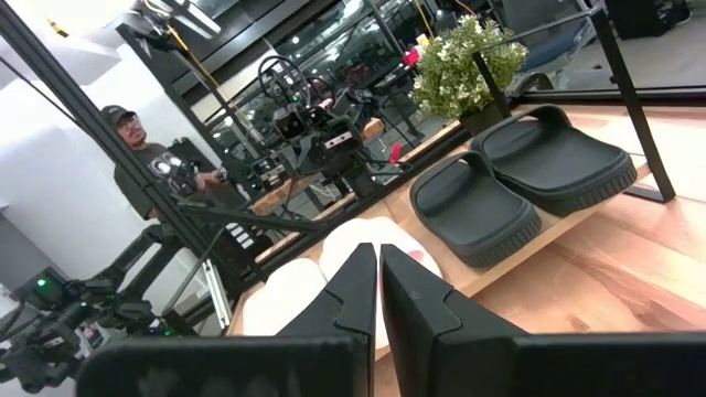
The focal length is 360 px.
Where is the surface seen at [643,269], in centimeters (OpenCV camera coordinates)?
(22.6, 5.7, 27.4)

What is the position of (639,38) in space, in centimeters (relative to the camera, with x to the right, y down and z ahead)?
(240.7, -131.4, 296.2)

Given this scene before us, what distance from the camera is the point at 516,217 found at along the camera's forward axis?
0.957ft

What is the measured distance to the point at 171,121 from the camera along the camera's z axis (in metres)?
3.566

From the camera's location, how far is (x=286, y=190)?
1.815 metres

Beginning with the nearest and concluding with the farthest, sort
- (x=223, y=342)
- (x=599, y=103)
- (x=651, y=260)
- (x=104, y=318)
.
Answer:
1. (x=223, y=342)
2. (x=651, y=260)
3. (x=599, y=103)
4. (x=104, y=318)

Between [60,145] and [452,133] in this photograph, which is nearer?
[452,133]

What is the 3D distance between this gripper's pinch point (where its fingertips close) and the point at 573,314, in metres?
0.246

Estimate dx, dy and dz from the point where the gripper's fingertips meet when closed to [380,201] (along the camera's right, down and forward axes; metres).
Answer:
(0.050, -0.006, 0.658)

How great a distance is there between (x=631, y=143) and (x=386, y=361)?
36.9cm

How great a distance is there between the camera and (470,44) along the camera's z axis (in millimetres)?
537

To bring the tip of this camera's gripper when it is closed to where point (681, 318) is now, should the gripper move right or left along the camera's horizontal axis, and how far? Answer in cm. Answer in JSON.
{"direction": "right", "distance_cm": 20.3}

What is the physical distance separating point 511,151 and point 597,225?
0.115 m

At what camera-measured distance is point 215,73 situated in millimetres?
5115

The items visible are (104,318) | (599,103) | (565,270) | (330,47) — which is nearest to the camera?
(565,270)

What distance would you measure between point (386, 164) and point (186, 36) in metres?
5.037

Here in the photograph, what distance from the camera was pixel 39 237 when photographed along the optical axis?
11.974 feet

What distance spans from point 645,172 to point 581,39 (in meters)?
2.841

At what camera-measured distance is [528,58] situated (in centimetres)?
266.5

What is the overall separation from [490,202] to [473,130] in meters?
0.323

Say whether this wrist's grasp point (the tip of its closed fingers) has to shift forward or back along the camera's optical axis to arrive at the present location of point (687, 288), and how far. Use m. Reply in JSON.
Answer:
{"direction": "forward", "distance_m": 0.134}

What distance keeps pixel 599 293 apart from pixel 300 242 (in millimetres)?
594

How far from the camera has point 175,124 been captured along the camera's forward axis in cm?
357.4

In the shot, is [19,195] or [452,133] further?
[19,195]

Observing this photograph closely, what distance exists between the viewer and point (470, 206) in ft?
1.183

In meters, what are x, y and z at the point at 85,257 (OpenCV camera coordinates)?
(-2.779, 0.651, 3.709)

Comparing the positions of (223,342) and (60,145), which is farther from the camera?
(60,145)
